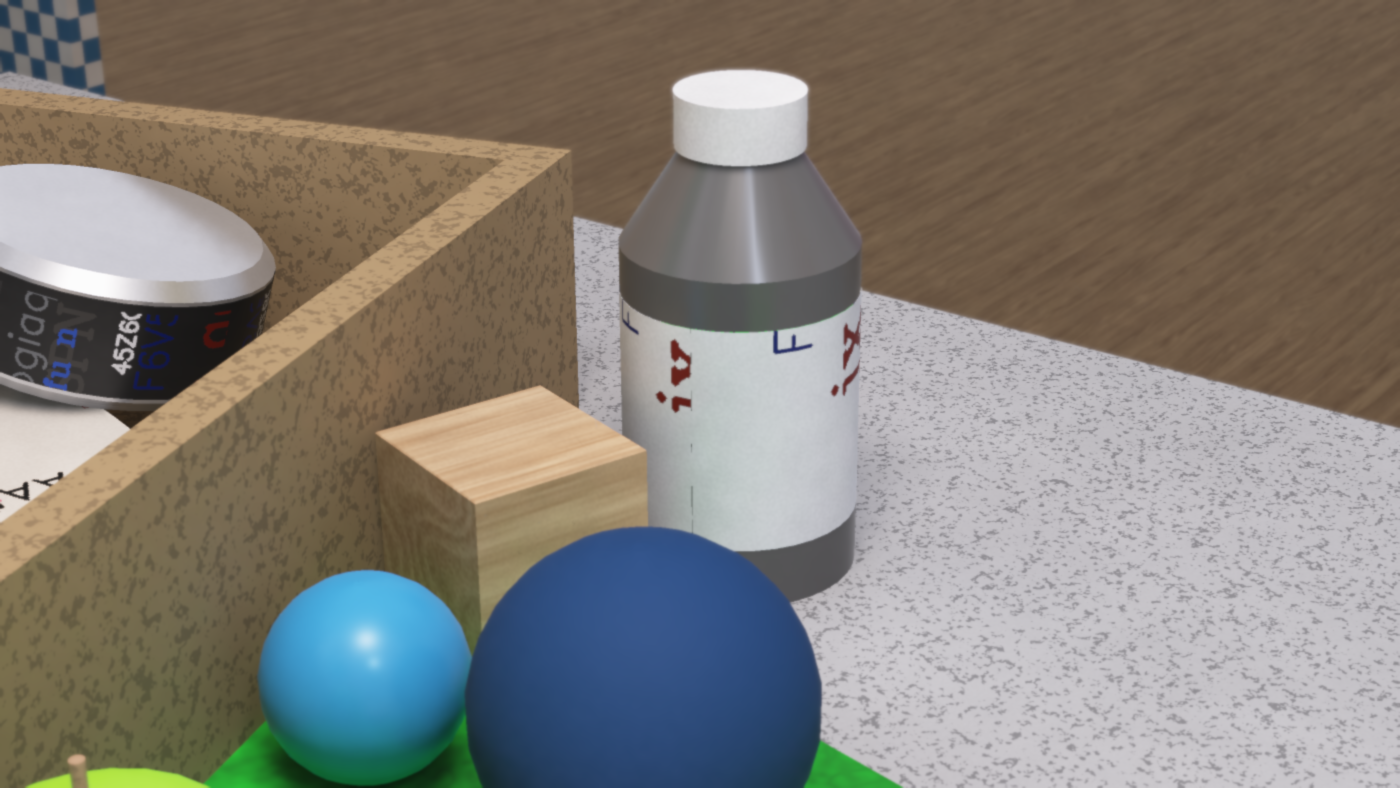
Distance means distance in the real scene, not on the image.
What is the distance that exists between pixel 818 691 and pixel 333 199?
25.6cm

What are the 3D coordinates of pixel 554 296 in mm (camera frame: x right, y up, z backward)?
(-39, 26, -602)

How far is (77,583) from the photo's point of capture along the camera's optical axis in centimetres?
40.7

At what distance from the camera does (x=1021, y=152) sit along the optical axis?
12.621 feet

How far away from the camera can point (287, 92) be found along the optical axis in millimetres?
4197

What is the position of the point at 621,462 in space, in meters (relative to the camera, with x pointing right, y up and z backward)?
(-0.017, -0.015, -0.498)

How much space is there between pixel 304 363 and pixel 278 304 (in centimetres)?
16.3

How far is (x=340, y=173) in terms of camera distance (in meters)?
0.611

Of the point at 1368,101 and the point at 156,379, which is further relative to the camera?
the point at 1368,101

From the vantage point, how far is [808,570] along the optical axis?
529mm

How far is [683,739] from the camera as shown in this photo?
0.391 metres

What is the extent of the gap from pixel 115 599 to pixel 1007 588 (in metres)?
0.214

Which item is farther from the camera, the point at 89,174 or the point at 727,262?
the point at 89,174

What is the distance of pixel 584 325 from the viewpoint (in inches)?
26.97

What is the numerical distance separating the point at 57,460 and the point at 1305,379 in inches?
103.09

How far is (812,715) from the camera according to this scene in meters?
0.411

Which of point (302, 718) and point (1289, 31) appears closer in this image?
point (302, 718)

